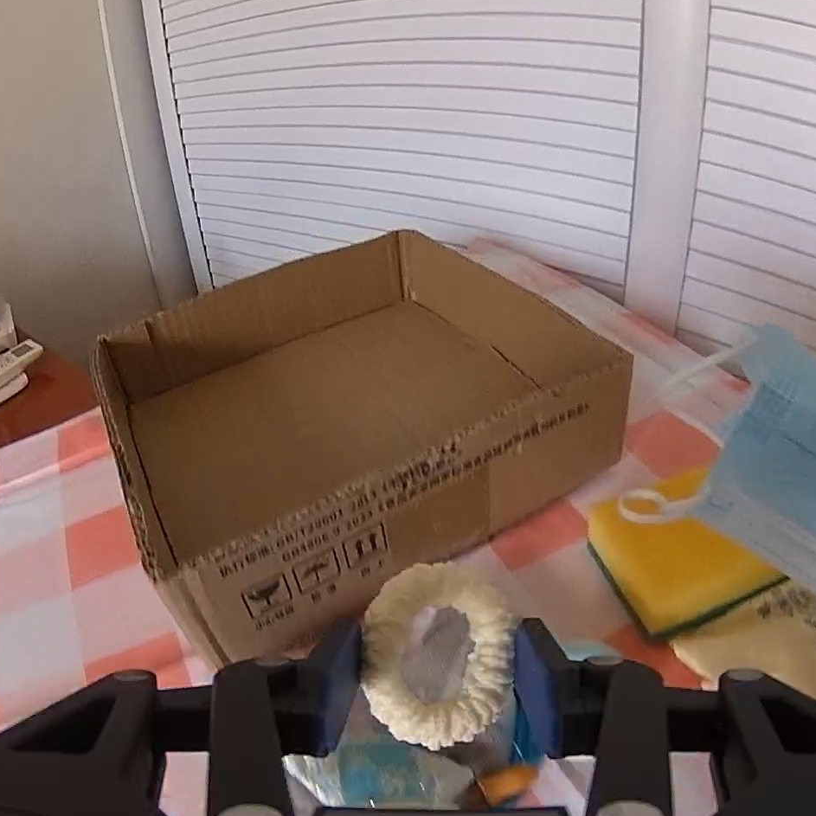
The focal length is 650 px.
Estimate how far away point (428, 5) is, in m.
0.495
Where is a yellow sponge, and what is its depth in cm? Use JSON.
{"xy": [680, 575], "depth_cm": 27.7}
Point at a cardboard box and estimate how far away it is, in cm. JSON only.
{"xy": [329, 423], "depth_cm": 39.6}
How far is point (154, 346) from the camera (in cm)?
41.4
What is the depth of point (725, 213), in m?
0.433
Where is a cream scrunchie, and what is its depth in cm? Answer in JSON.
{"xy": [440, 723], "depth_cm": 14.5}
